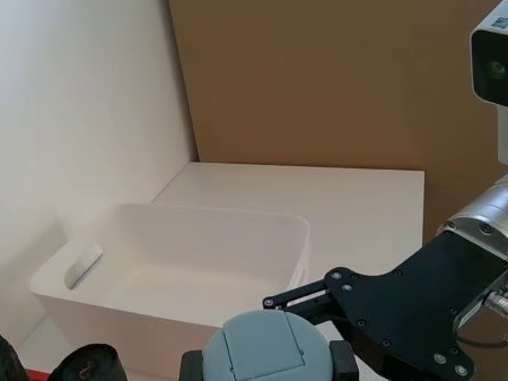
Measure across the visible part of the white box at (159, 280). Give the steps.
Real size ≈ 26.7 cm
Edges: (74, 345), (250, 213)
Size in the image = √((250 - 74)² + (345 - 213)²) = 220 px
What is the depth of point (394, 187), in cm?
81.3
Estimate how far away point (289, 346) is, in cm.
17.4
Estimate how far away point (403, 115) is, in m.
0.803
